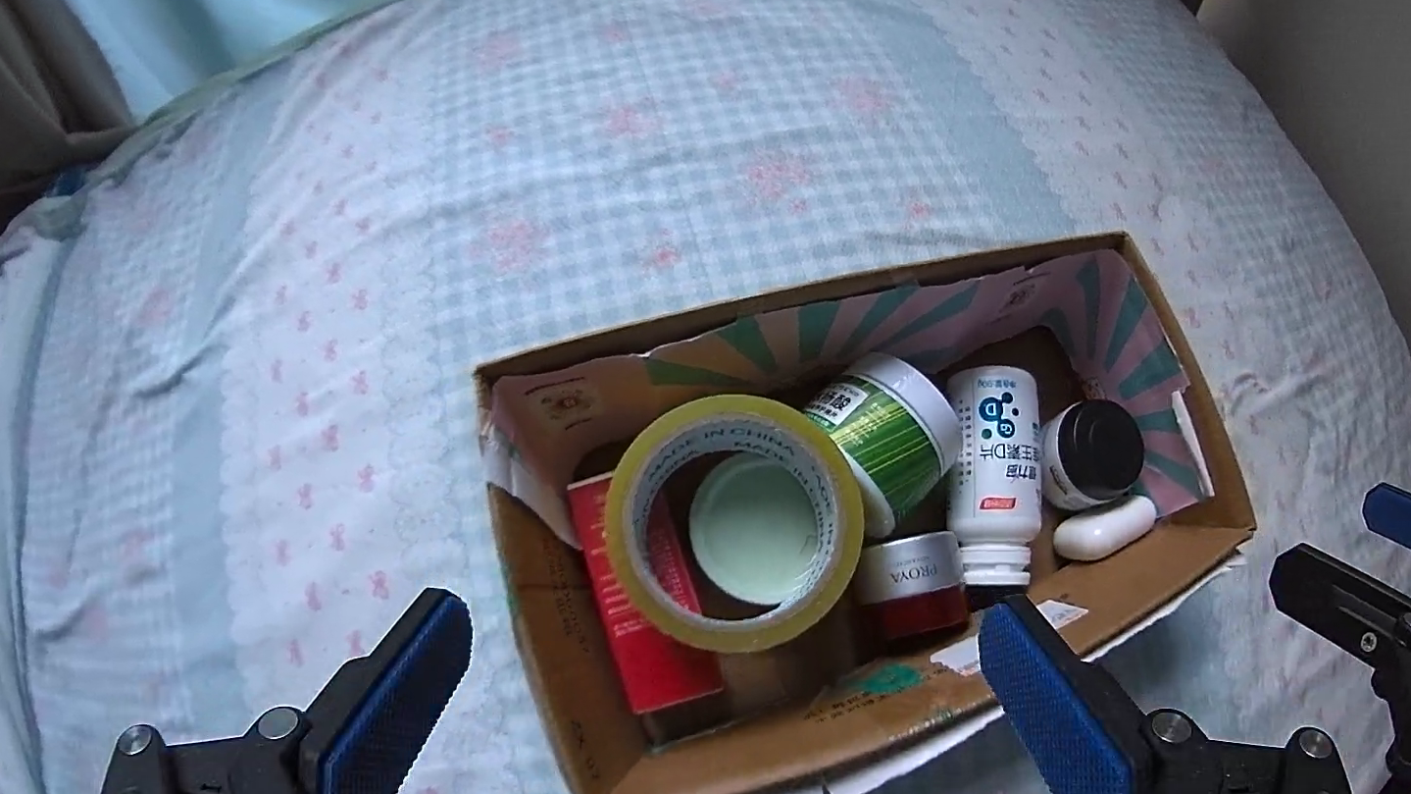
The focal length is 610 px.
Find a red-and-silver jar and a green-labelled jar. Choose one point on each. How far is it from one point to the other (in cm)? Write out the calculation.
Red-and-silver jar: at (914, 584), depth ≈ 24.5 cm
Green-labelled jar: at (893, 438), depth ≈ 24.5 cm
Difference across the image ≈ 6.4 cm
Depth difference = 24.5 - 24.5 = 0.0 cm
Total distance = √(difference across the image² + depth difference²) = √(6.4² + 0.0²) = 6.4 cm
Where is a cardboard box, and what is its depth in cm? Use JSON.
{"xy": [924, 711], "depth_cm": 18.9}
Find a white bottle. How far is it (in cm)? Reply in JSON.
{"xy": [993, 478], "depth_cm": 26.3}
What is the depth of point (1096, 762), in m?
0.064
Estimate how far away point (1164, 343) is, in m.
0.240
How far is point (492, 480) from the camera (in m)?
0.203
